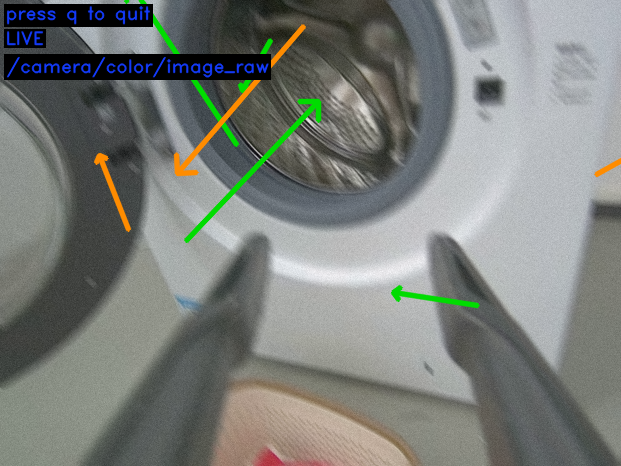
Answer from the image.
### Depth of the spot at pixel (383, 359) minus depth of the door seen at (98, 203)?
0.109 metres

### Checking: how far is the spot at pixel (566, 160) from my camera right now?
0.350 metres

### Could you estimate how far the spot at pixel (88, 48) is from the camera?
0.464 metres

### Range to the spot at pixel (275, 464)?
0.515 metres

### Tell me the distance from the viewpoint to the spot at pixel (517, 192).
0.385 metres

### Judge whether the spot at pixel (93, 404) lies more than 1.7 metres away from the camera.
No

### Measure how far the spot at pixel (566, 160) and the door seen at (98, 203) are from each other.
0.512 metres

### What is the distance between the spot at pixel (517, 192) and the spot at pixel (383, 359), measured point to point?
0.340 metres

